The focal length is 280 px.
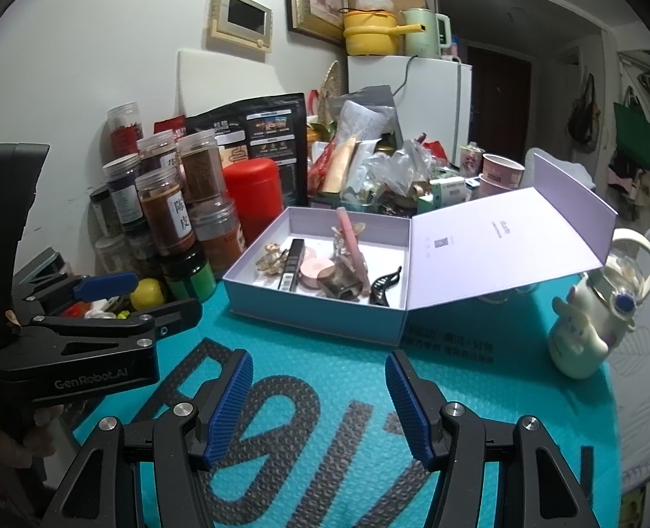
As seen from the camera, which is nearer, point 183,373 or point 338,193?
point 183,373

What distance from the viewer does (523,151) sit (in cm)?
277.5

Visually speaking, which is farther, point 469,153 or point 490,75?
point 490,75

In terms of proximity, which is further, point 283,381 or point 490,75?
point 490,75

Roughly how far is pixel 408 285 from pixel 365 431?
0.534ft

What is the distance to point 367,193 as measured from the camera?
536 mm

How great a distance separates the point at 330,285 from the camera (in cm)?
34.8

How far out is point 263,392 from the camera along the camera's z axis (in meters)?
0.256

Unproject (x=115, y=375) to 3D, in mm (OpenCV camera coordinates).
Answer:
(-83, 43, 79)

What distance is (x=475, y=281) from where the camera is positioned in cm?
24.7

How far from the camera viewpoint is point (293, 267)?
1.221 feet

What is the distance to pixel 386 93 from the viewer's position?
605 mm

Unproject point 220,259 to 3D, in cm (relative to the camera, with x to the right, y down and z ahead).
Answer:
(-16.0, -0.9, 40.0)

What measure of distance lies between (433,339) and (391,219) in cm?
22.1

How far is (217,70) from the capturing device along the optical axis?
1.581ft

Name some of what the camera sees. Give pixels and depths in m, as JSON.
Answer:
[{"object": "black tube", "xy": [291, 263], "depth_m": 0.379}, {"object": "pink stick", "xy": [352, 241], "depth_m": 0.389}, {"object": "red canister", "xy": [254, 196], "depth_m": 0.423}, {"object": "round pink compact", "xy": [312, 270], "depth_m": 0.386}, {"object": "lavender box", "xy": [312, 316], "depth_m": 0.311}, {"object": "lime", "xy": [147, 293], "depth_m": 0.334}]

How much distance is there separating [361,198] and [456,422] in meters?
0.507

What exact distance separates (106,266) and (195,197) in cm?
19.6
